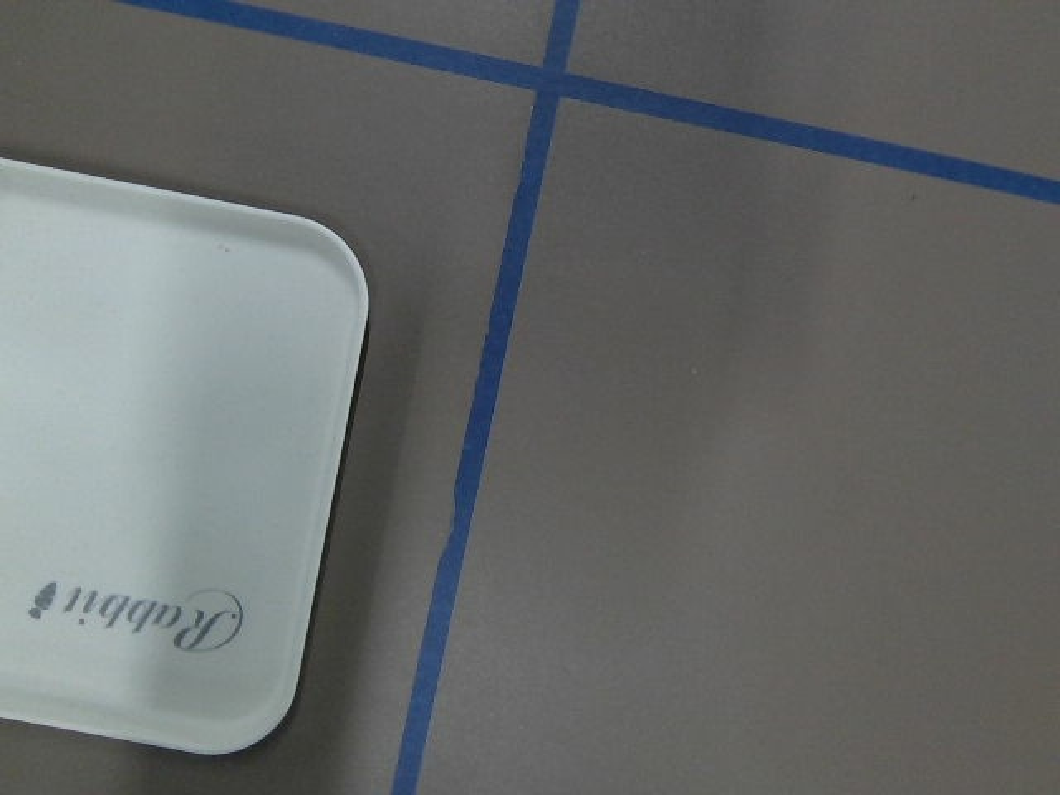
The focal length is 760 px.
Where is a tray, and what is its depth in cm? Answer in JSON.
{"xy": [183, 332], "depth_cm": 31.9}
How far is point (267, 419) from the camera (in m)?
0.320
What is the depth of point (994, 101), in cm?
32.9
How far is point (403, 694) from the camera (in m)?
0.328
